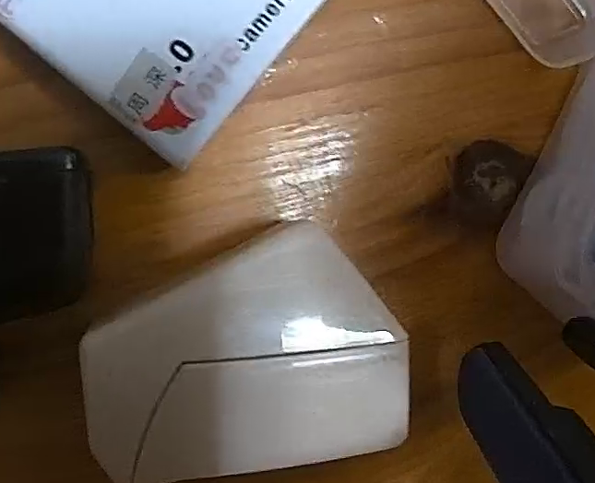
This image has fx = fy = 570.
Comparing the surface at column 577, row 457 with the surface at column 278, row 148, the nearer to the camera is the surface at column 577, row 457.
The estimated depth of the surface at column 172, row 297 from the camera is 9.3 centimeters.
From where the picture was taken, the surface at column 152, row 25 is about 8.9 centimeters away.
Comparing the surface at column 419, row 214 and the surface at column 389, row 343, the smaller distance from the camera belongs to the surface at column 389, row 343.
